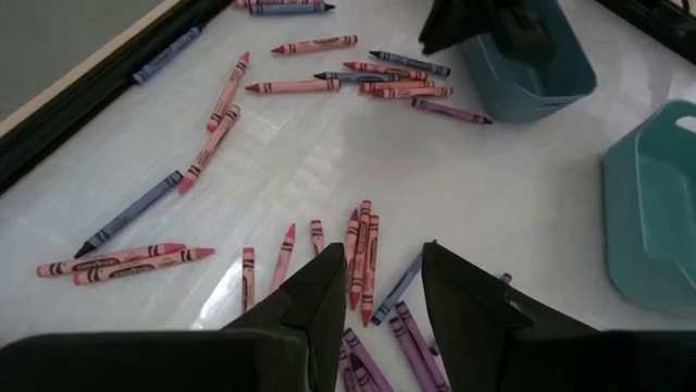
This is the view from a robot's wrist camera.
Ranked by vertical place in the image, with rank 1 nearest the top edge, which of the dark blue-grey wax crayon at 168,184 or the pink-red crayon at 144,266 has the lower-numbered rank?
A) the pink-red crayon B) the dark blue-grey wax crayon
B) the dark blue-grey wax crayon
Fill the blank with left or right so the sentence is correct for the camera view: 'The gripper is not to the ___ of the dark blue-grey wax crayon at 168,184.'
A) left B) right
A) left
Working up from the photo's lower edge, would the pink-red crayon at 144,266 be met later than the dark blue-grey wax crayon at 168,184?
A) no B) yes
A) no
